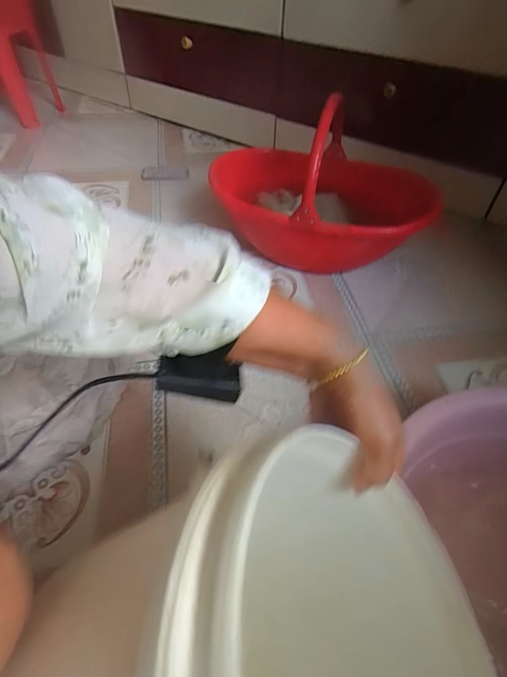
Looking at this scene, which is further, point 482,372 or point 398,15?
point 398,15

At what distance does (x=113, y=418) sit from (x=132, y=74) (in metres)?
1.430

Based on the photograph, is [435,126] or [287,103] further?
[287,103]

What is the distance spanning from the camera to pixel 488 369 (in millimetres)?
721

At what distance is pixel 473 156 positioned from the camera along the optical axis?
4.074 ft

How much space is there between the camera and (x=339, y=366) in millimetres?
290

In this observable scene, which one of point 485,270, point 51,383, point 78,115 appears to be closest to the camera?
point 51,383

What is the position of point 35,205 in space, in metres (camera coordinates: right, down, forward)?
(-0.114, -0.069, 0.201)

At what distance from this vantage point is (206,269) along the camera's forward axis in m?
0.257

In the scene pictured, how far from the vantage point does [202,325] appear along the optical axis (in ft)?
0.855

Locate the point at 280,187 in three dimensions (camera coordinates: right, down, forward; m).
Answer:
(0.073, -0.407, 1.036)

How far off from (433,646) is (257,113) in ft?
4.597

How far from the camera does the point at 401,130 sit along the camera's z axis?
3.916ft

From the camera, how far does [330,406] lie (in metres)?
0.293

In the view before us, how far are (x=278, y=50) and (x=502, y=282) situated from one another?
0.952 metres

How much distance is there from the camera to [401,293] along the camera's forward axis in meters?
0.878

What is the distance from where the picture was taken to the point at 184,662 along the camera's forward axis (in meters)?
0.137

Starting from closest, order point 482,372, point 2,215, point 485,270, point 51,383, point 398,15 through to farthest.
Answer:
point 2,215 < point 51,383 < point 482,372 < point 485,270 < point 398,15

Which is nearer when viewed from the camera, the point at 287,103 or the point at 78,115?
the point at 287,103

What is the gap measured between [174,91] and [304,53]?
0.523 m

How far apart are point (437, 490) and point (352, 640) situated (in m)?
0.285

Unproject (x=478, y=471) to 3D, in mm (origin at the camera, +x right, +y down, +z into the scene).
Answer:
(331, 195, 565)

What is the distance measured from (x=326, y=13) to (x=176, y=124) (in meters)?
0.651
